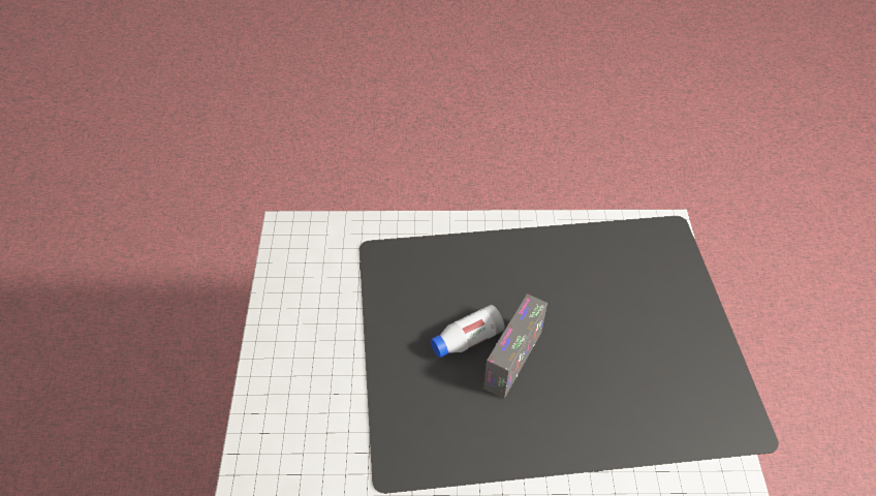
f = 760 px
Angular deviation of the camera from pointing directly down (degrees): 39°
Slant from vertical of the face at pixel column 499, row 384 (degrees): 0°
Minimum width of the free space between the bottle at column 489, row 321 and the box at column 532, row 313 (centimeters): 1.4 cm
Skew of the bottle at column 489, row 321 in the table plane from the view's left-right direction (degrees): 30°
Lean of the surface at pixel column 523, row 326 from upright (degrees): 90°
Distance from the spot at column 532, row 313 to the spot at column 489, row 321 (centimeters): 7.3 cm
